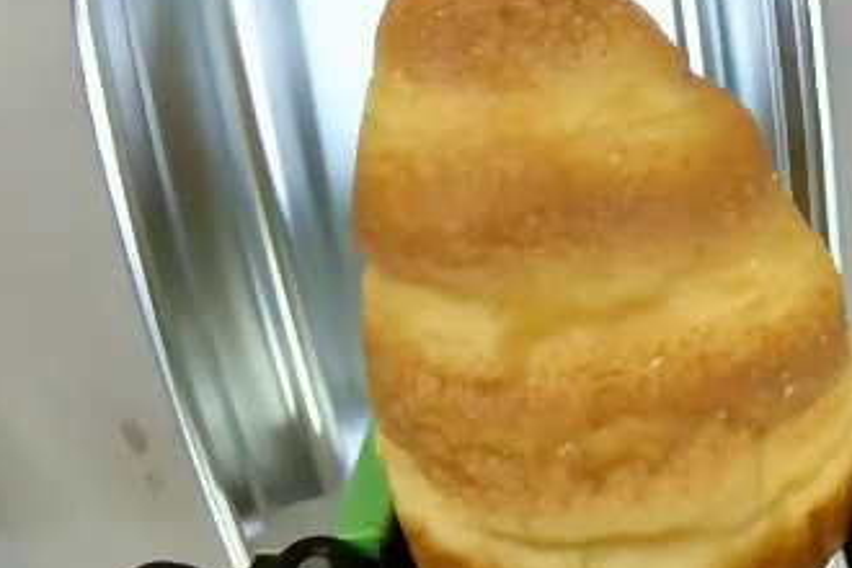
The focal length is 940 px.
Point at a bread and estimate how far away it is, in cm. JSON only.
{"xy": [613, 362], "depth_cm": 9.4}
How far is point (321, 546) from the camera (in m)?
0.103
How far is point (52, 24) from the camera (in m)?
0.195
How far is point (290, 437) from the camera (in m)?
0.210
